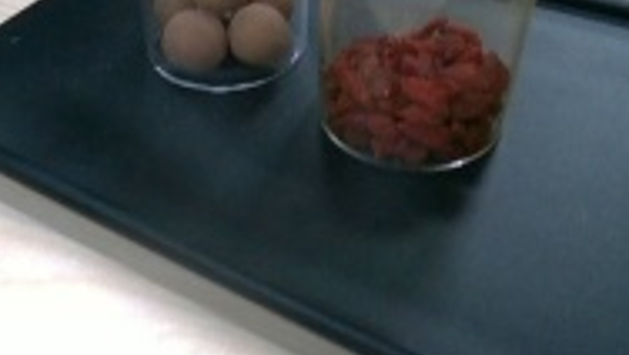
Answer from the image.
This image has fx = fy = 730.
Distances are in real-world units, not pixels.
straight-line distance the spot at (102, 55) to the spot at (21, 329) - 5.0 inches
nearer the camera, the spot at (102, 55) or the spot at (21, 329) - The spot at (21, 329)
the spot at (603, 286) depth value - 8.4 inches
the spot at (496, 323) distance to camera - 8.0 inches
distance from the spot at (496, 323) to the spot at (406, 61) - 3.1 inches
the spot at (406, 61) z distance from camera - 8.6 inches
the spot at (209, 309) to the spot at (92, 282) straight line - 1.5 inches
